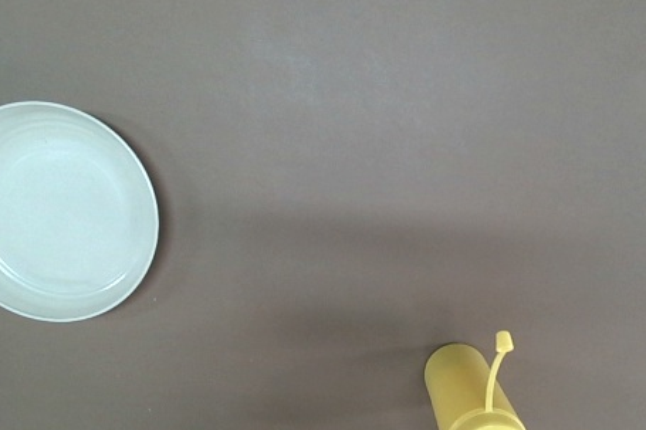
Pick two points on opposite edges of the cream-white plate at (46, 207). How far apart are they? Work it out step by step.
Physical size ≈ 19.9 cm
Edge pixels: (46, 102), (46, 320)
Size in pixels = 320 - 102 = 218 px
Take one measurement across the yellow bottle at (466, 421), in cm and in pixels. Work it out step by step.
Physical size ≈ 6.0 cm
Edge pixels: (439, 428), (513, 410)
Size in pixels = √((513 - 439)² + (428 - 410)²) = 76 px
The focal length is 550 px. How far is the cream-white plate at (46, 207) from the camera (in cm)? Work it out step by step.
Depth = focal length × physical size / size in pixels = 550 × 19.9 / 218 = 50.2 cm
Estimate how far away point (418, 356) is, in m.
0.550
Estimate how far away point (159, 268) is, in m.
0.527
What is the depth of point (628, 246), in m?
0.531
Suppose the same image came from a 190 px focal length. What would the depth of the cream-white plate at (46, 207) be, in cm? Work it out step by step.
Depth = focal length × physical size / size in pixels = 190 × 19.9 / 218 = 17.3 cm
